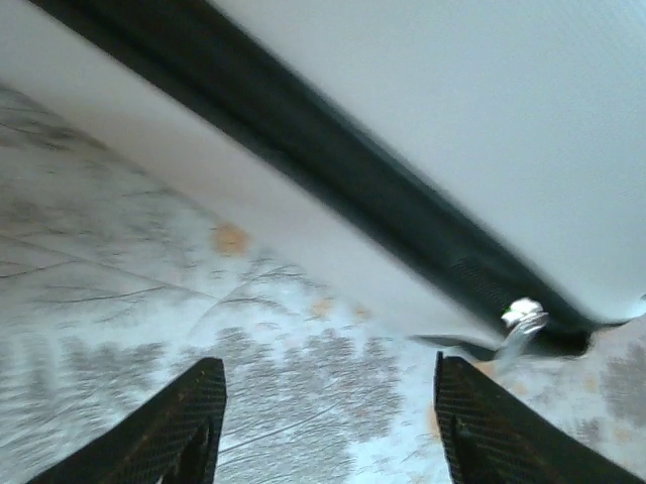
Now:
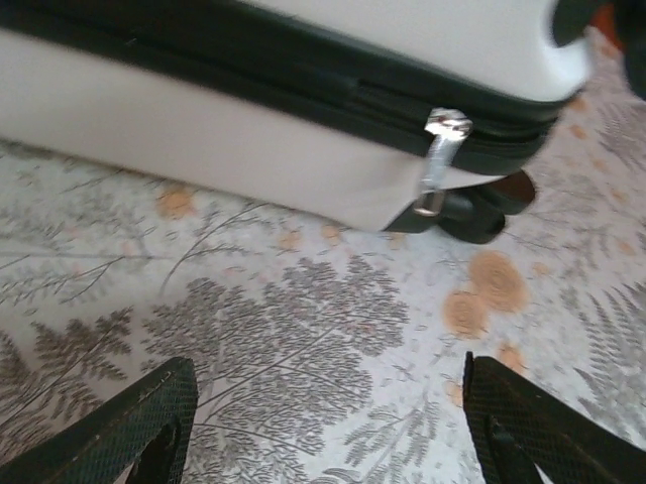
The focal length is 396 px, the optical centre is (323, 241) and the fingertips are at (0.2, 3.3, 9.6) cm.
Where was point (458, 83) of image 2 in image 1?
[550, 288]
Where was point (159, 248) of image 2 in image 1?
[202, 285]
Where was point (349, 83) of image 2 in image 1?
[460, 254]
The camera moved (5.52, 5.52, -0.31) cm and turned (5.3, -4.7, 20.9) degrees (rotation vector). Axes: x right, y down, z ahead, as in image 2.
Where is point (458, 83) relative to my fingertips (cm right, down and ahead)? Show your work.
In image 1: (550, 288)
Lens distortion: small
With the camera's turn undone = (550, 288) rotated by (-5.3, 4.7, -20.9) degrees = (605, 232)
Parallax in y = 232 - 83 = 149 px
Pixels from centre = 232 - 241 = -9 px
Depth = (focal length * move down - pixels from centre * move ahead) / parallax = (396 * 5.52 - (-9) * (-0.31)) / 149 = (2185.92 - 2.79) / 149 = 2183.13 / 149 = 14.7 cm
Right of the camera = (x - centre x) * depth / focal length = (458 - 323) * 14.7 / 396 = 5.0 cm
Down from the camera = (y - centre y) * depth / focal length = (83 - 241) * 14.7 / 396 = -5.9 cm
From the fingertips = (right, down, depth) - fingertips = (5.0, -5.9, 14.7) - (0.2, 3.3, 9.6) = (4.8, -9.2, 5.1) cm
Between the fingers? no
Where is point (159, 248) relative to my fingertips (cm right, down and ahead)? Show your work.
In image 1: (202, 285)
Lens distortion: small
With the camera's turn undone = (202, 285) rotated by (-5.3, 4.7, -20.9) degrees = (264, 355)
Parallax in y = 355 - 248 = 107 px
Pixels from centre = 355 - 241 = 114 px
Depth = (focal length * move down - pixels from centre * move ahead) / parallax = (396 * 5.52 - 114 * (-0.31)) / 107 = (2185.92 - (-35.34)) / 107 = 2221.26 / 107 = 20.8 cm
Right of the camera = (x - centre x) * depth / focal length = (159 - 323) * 20.8 / 396 = -8.6 cm
Down from the camera = (y - centre y) * depth / focal length = (248 - 241) * 20.8 / 396 = 0.4 cm
From the fingertips = (right, down, depth) - fingertips = (-8.6, 0.4, 20.8) - (0.2, 3.3, 9.6) = (-8.8, -2.9, 11.2) cm
Between the fingers? no
